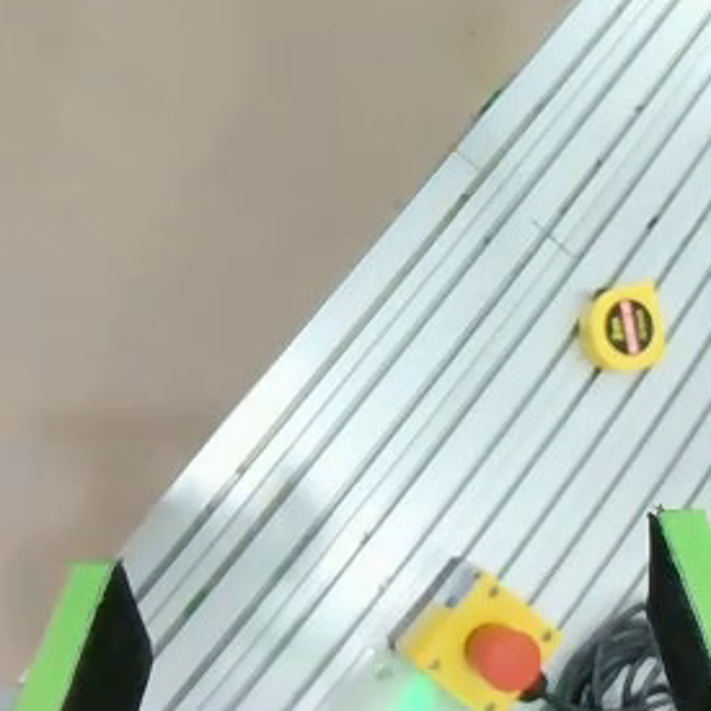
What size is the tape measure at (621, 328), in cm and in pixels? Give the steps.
Real size ≈ 5.9 cm
Endpoints: (613, 287), (630, 371)
Apparent size = √((630 - 613)² + (371 - 287)²) = 86 px
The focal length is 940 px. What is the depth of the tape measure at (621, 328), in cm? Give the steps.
Depth = focal length · real size / apparent size = 940 · 5.9 / 86 = 64.5 cm
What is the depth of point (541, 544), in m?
0.63
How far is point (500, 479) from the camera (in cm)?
62.5
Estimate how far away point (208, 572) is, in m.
0.57
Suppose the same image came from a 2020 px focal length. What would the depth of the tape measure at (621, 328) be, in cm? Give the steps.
Depth = focal length · real size / apparent size = 2020 · 5.9 / 86 = 138.6 cm
